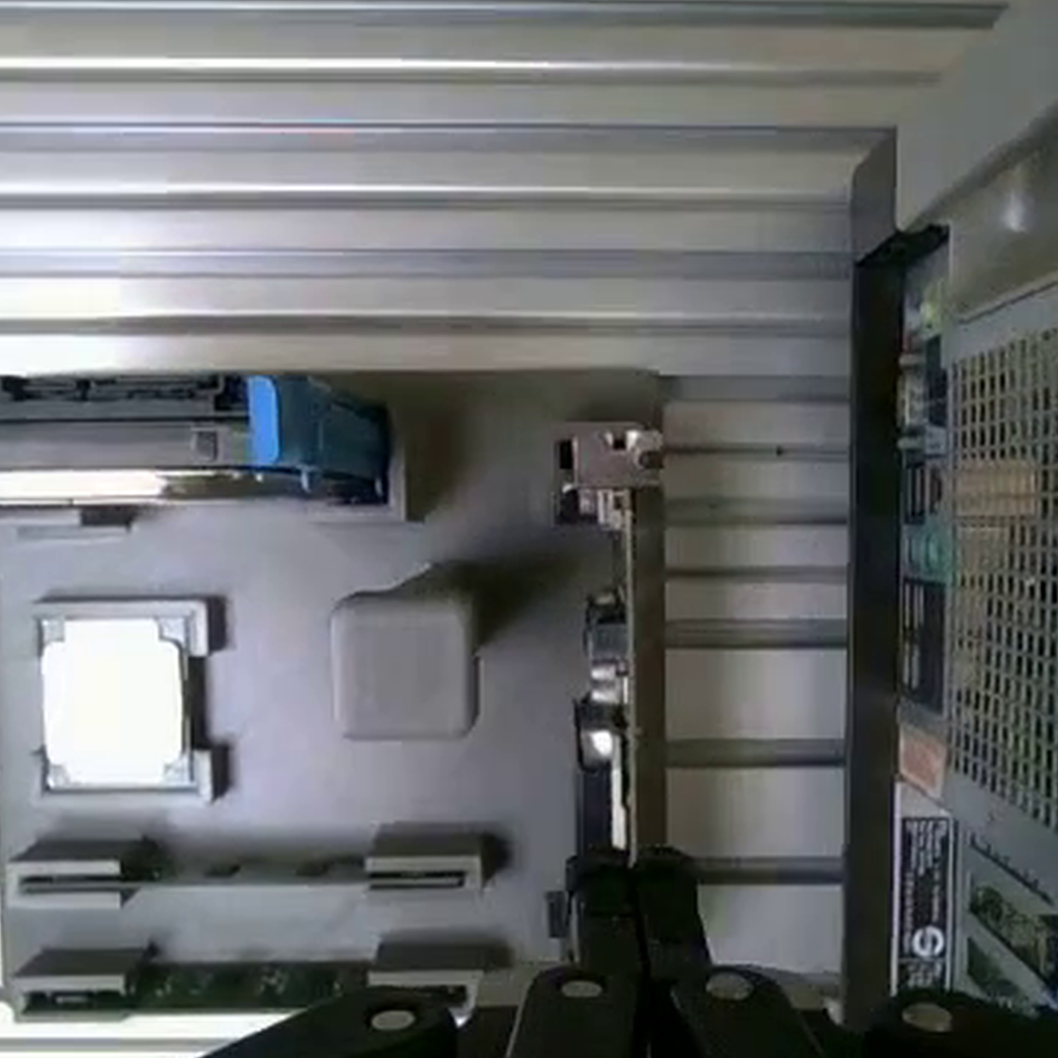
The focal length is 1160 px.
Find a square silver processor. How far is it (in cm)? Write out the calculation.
Position in the image: (121, 710)
Endpoints: (126, 602), (126, 795)
Span in pixels = 795 − 602 = 193 px
Real span ≈ 6.1 cm
Distance from the camera = focal length × real span ÷ span in pixels = 1160 × 6.1 ÷ 193 = 36.7 cm
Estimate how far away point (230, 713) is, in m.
0.37
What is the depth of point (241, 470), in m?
0.22
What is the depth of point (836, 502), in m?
0.37
